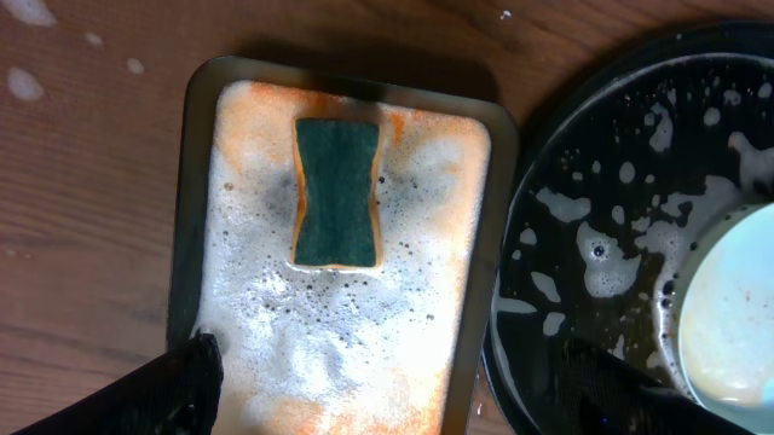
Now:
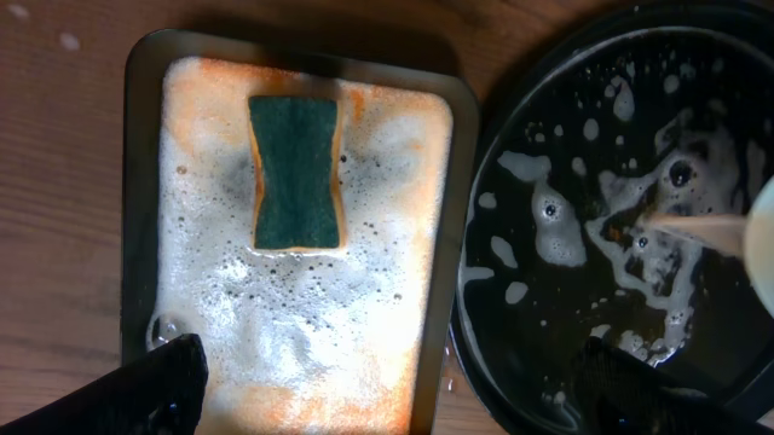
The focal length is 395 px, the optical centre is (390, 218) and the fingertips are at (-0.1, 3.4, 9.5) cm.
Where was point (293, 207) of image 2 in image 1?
[333, 225]
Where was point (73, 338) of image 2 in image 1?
[120, 343]
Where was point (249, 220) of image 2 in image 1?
[289, 236]
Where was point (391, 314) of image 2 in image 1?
[423, 334]
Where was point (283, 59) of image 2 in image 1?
[329, 84]
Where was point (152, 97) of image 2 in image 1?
[208, 119]
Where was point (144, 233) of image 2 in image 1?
[192, 246]
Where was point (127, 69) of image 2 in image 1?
[187, 92]
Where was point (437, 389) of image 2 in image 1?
[467, 413]
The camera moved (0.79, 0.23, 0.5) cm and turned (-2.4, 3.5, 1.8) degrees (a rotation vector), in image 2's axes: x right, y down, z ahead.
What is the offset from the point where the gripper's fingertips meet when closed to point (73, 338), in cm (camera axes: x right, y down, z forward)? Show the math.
Match in image 1: (120, 343)
Lens distortion: small, but the shift is too small to rely on once the turn is undone
Depth by eye ≈ 24.5 cm
Right of the camera ≈ -20.0 cm
Down from the camera ≈ 7.6 cm
From the fingertips = (right, down, depth) - fingertips = (-20.0, 7.6, 24.5) - (-0.1, 3.4, 9.5) = (-19.9, 4.2, 15.0) cm
If I closed now, would that point be between the fingertips? no
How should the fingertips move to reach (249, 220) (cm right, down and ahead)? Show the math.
Match in image 1: (289, 236)
Lens distortion: small, but the shift is too small to rely on once the turn is undone
Depth by eye ≈ 24.6 cm
Right of the camera = (x - centre x) · depth / focal length = (249 - 390) · 24.6 / 395 = -8.8 cm
Down from the camera = (y - centre y) · depth / focal length = (220 - 218) · 24.6 / 395 = 0.1 cm
From the fingertips = (right, down, depth) - fingertips = (-8.8, 0.1, 24.6) - (-0.1, 3.4, 9.5) = (-8.7, -3.3, 15.1) cm
If I closed now, would that point be between the fingertips? no
